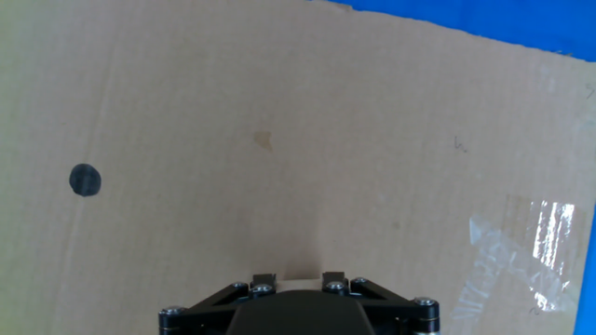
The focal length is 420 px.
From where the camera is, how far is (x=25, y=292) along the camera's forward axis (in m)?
0.282

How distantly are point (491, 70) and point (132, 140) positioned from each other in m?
0.256

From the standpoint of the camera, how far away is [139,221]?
28.7cm

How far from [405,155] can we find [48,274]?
10.07 inches

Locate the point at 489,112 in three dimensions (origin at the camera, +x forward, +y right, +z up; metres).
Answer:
(0.298, 0.133, 0.043)

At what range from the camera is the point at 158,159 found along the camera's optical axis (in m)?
0.289

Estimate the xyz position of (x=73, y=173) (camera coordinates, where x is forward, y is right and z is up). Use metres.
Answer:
(0.287, -0.155, 0.000)

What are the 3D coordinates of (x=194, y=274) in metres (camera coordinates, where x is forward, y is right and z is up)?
(0.286, -0.073, -0.068)

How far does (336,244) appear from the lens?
0.952ft

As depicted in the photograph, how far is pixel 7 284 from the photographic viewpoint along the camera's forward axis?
282mm

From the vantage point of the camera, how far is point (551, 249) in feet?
0.968

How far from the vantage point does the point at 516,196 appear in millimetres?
296

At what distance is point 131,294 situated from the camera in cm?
28.5

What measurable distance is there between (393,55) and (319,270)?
16.0 centimetres

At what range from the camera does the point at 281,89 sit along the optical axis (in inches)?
11.58

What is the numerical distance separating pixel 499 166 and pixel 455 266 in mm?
77

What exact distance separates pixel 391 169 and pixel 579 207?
13.6cm

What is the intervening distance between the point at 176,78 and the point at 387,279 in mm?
202
